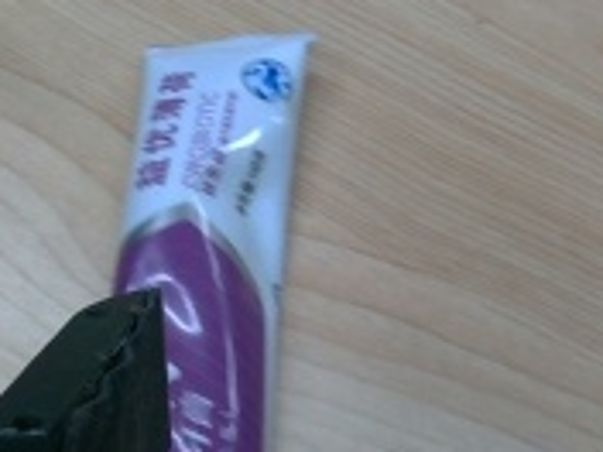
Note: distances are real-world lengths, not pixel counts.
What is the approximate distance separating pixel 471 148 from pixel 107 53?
10.1 cm

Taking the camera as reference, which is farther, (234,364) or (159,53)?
(159,53)

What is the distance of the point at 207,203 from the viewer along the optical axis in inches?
6.35

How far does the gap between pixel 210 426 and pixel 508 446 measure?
2.52 inches

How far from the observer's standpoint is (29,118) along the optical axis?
19.6 cm

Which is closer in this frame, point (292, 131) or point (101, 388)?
point (101, 388)

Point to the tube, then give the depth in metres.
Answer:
(210, 207), 0.161 metres

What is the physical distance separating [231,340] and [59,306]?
0.045m

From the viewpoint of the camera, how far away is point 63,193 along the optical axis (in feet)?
0.605

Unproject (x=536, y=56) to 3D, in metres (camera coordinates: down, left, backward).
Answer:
(-0.048, -0.066, -0.212)

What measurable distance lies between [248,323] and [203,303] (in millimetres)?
10

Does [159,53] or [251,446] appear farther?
[159,53]

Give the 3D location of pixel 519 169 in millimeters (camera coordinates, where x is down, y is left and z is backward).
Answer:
(-14, -56, -192)

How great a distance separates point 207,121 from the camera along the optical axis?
0.562 ft

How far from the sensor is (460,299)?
0.172m

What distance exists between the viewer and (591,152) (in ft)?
0.641

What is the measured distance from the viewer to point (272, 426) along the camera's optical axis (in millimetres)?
152

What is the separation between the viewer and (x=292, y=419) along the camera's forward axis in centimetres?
15.7
